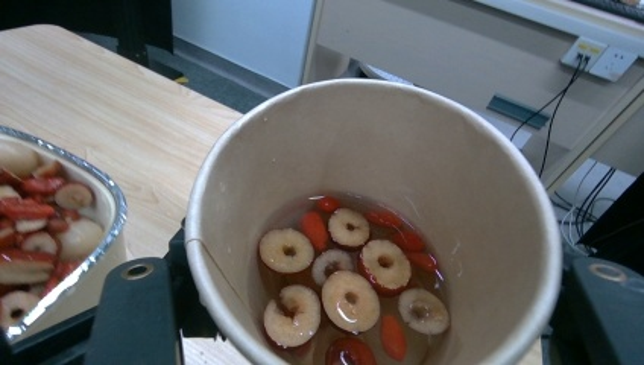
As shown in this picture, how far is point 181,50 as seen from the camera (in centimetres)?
176.3

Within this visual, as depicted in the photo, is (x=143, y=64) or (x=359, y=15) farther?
(x=143, y=64)

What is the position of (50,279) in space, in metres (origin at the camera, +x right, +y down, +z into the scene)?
(-0.116, 0.041, 0.140)

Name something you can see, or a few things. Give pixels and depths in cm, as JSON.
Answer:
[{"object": "paper cup", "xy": [372, 221], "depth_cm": 13.3}]

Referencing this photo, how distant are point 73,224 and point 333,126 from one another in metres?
0.134

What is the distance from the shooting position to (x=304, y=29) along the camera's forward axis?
1429mm

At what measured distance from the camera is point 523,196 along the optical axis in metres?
0.078

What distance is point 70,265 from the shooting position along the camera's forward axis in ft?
0.484

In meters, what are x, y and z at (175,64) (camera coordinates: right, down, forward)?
(-0.753, -0.607, 1.696)

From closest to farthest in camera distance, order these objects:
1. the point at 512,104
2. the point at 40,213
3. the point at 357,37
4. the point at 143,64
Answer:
1. the point at 40,213
2. the point at 512,104
3. the point at 357,37
4. the point at 143,64

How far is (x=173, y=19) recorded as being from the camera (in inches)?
66.03

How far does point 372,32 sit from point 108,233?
1356 mm

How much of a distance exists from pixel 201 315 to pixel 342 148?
0.075 m

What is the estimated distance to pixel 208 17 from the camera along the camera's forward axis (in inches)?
62.36

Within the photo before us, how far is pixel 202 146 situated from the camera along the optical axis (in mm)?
400

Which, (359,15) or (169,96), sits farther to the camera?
(359,15)

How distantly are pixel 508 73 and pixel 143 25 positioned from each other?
1.480 meters

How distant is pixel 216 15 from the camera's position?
5.134 ft
